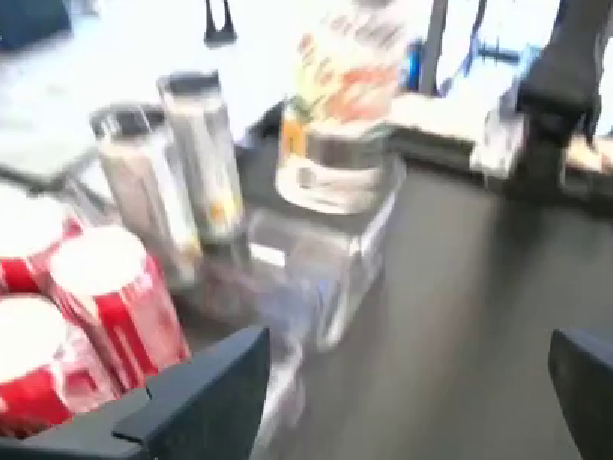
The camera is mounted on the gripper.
The red Coca-Cola can at 23,364 — how far ahead of the fingertips along the approach axis? Use a full sentence.
The approach-axis offset between the TCP and the red Coca-Cola can at 23,364 is 122 millimetres.

The red Coca-Cola can at 23,364 - up or down from the gripper axis in the wrist image? Use a full sentence.
In this camera frame, the fingers aim at the red Coca-Cola can at 23,364 once they move down.

What side-to-side motion aligns the claw with the red Coca-Cola can at 23,364? Use a full sentence.
Relative to the jaws, the side-to-side position of the red Coca-Cola can at 23,364 is 190 millimetres left.

